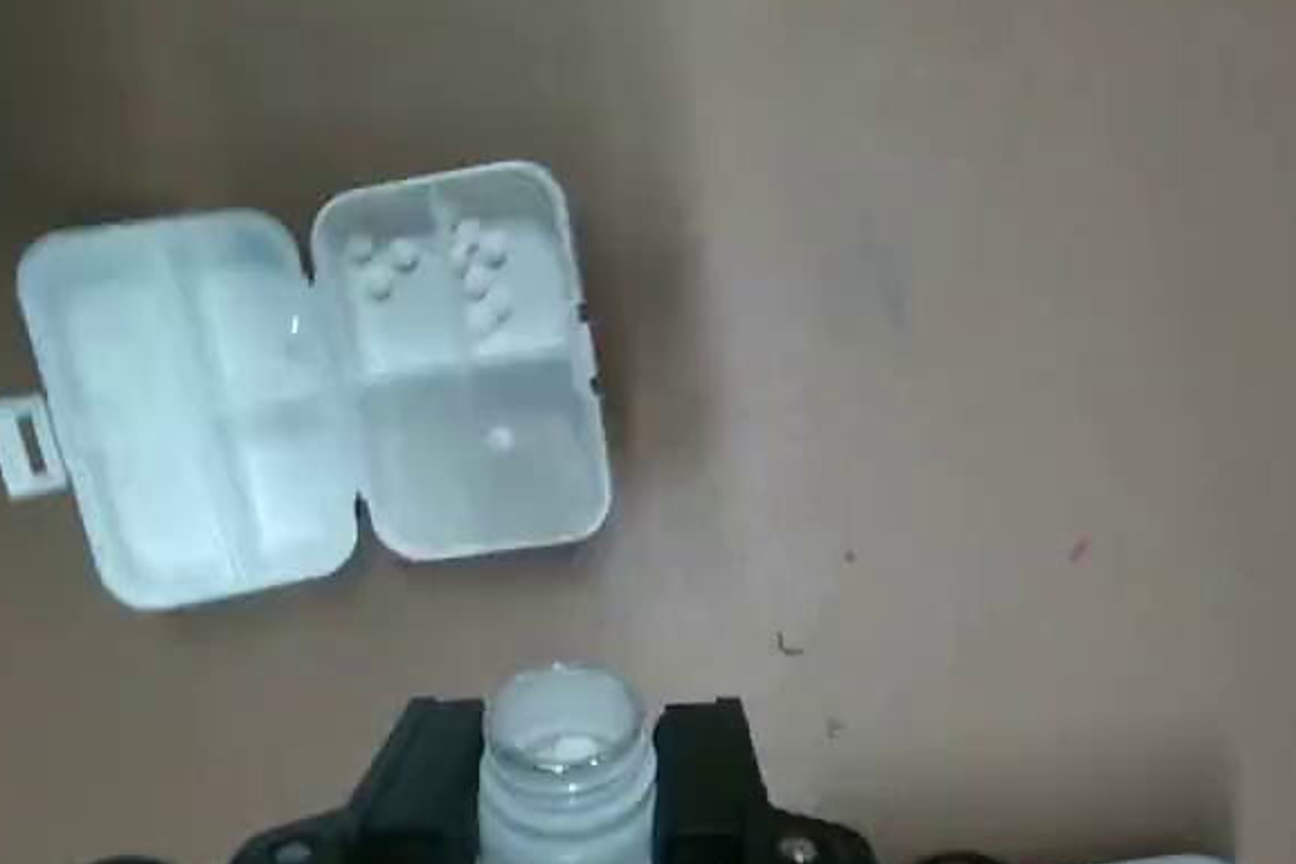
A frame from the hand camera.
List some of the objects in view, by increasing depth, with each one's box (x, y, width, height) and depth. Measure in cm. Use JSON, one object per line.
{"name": "white pill", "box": [479, 230, 29, 38], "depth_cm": 24.9}
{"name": "white pill", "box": [342, 234, 36, 29], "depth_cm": 25.1}
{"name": "white pill", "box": [461, 263, 32, 36], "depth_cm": 25.1}
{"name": "white pill", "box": [389, 238, 32, 34], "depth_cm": 25.2}
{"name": "white pill", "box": [466, 302, 34, 36], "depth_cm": 25.3}
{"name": "white pill", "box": [360, 263, 36, 39], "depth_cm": 25.3}

